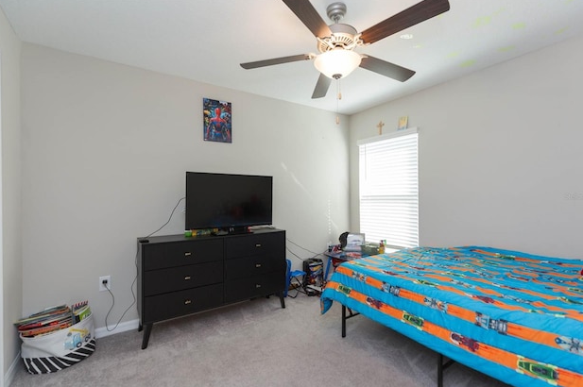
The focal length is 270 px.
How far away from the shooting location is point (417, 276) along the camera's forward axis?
1.98m

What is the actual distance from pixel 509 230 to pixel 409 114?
1.75 metres

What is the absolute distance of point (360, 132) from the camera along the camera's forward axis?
4.25 m

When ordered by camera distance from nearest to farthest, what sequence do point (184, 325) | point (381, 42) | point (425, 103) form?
point (381, 42)
point (184, 325)
point (425, 103)

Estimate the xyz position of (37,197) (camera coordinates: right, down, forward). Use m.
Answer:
(-2.16, 0.04, 2.37)

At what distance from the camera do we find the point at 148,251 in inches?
92.9

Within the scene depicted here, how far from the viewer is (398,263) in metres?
2.36

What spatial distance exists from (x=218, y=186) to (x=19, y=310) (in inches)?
73.4

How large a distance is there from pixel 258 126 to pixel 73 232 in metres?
2.23

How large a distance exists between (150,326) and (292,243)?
1926mm

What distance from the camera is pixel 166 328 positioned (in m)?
2.68

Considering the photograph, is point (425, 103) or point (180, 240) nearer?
point (180, 240)

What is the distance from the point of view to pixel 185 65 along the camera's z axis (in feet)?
9.05

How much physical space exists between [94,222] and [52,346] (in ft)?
3.37

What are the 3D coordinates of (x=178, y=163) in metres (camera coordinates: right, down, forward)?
(-1.23, -0.32, 3.01)

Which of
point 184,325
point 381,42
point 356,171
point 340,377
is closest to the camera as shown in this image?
point 340,377

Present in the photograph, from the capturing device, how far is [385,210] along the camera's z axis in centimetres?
387

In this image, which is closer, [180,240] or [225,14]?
[225,14]

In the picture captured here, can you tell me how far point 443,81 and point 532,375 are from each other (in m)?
2.92

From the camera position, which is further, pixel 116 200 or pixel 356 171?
pixel 356 171

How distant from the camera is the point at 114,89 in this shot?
2.70m

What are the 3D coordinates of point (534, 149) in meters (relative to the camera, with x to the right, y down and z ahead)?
(2.23, -0.40, 2.49)

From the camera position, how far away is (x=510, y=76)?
263 cm
